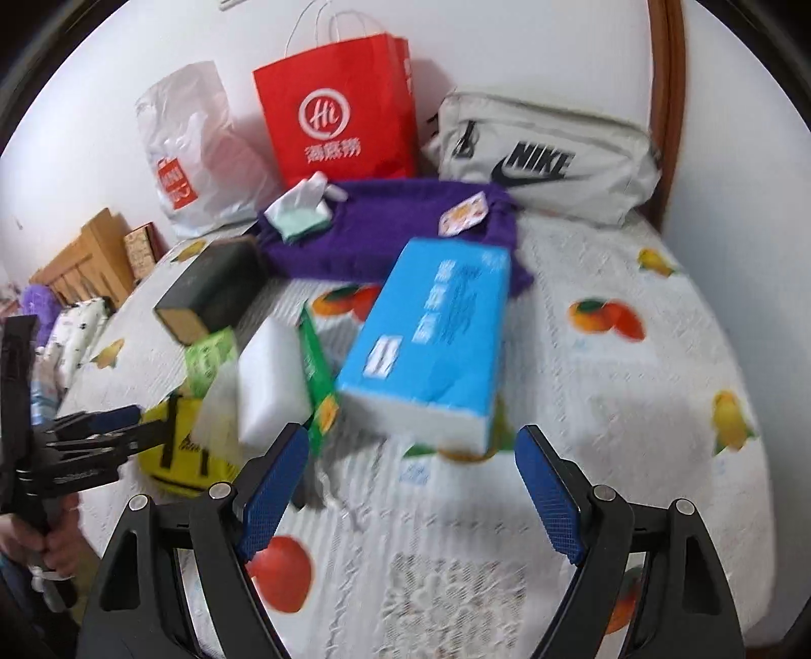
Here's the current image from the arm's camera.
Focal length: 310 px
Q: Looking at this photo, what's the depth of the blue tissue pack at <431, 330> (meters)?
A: 0.187 meters
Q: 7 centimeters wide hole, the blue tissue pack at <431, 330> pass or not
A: nope
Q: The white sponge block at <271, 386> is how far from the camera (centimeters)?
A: 17.3 centimeters
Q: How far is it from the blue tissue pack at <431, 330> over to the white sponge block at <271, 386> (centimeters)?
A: 10.2 centimeters
